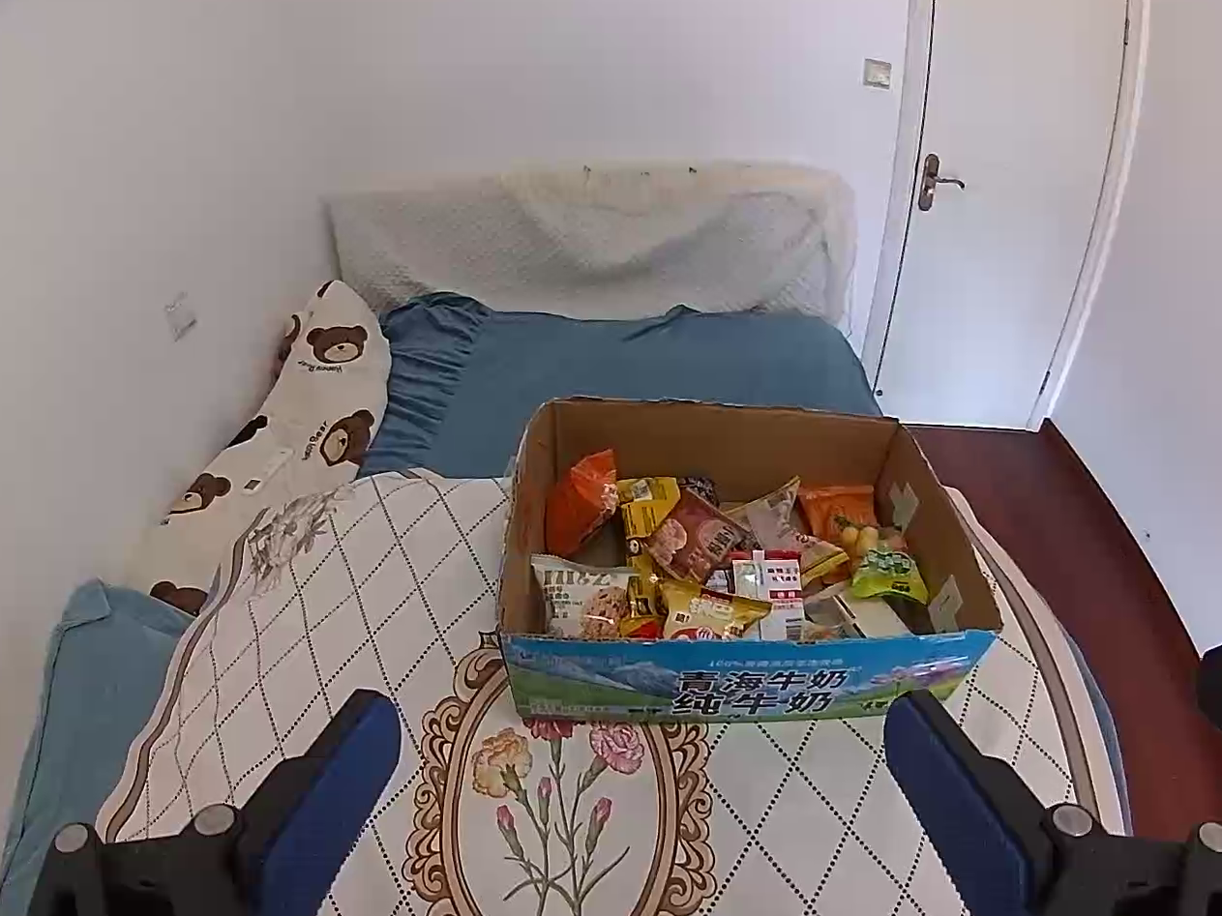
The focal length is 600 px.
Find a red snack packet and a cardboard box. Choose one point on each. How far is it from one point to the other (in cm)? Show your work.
Red snack packet: pixel (583, 497), depth ≈ 47.3 cm
Cardboard box: pixel (750, 450), depth ≈ 53.6 cm
Offset in the image plane ≈ 15.3 cm
Depth offset = 53.6 - 47.3 = 6.3 cm
Total distance = √(offset in the image plane² + depth offset²) = √(15.3² + 6.3²) = 16.5 cm
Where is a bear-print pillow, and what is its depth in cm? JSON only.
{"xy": [309, 436], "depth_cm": 117.5}
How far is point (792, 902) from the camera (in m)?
0.313
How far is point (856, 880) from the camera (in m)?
0.319
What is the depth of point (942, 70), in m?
1.180
